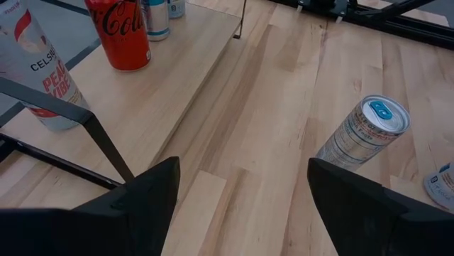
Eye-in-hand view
To get the red can at (115, 14) closer to the gripper, should someone slide it right or left in the camera image?
(A) right
(B) left
-> A
If the red can at (115, 14) is the target, which direction of camera turn would correct the aim, right or left?
(A) right
(B) left
-> B
When listing objects in order starting from the image's right edge, does the white can at (438, 181) come before or after the gripper?
(A) before
(B) after
-> A
